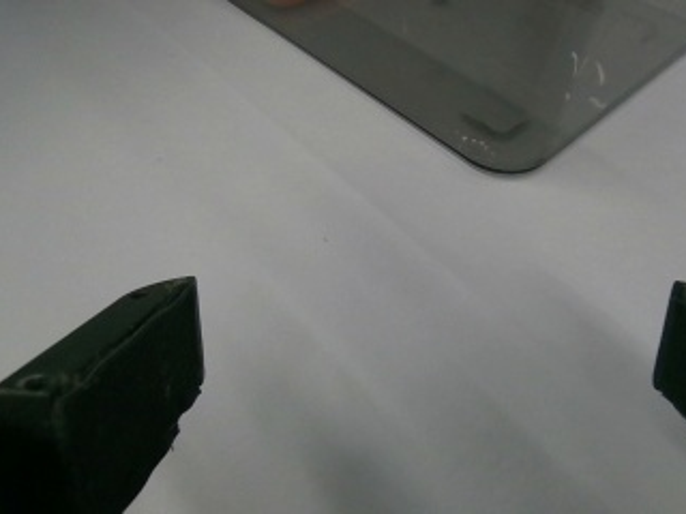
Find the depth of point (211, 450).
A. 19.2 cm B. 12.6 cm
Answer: B.
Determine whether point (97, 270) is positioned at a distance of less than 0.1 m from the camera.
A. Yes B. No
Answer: B.
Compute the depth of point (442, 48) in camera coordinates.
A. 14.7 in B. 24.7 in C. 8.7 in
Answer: C.
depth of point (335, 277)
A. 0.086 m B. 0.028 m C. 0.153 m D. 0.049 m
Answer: C.
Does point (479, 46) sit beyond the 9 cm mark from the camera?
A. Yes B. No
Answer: A.
